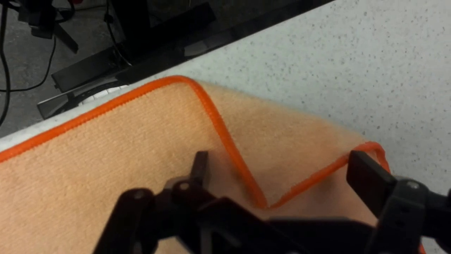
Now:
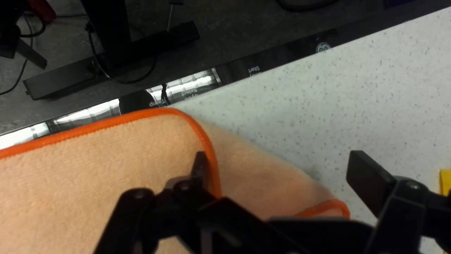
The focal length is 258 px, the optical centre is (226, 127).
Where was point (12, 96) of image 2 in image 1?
[41, 91]
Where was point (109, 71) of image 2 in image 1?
[129, 60]
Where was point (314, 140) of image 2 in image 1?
[364, 80]
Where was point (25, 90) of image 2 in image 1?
[53, 84]
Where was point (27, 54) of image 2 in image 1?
[62, 37]
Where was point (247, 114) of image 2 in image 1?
[296, 55]
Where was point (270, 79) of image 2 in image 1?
[317, 19]
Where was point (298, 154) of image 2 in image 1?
[349, 94]
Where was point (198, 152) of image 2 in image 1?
on the gripper
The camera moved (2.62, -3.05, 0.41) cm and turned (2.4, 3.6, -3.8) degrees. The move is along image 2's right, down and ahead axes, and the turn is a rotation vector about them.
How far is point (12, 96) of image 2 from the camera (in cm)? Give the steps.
Match in image 1: (41, 91)
Lens distortion: small
Without the rotation = (41, 91) rotated by (-2.4, -3.6, 3.8) degrees = (19, 87)
Disparity in y = 87 - 96 = -9 px, too small to triangulate
Depth ~ 88.3 cm
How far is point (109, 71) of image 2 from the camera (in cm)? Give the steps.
Match in image 1: (129, 60)
Lens distortion: small
Without the rotation = (129, 60) rotated by (-2.4, -3.6, 3.8) degrees = (116, 63)
Disparity in y = 63 - 71 = -8 px, too small to triangulate
Depth ~ 92.5 cm
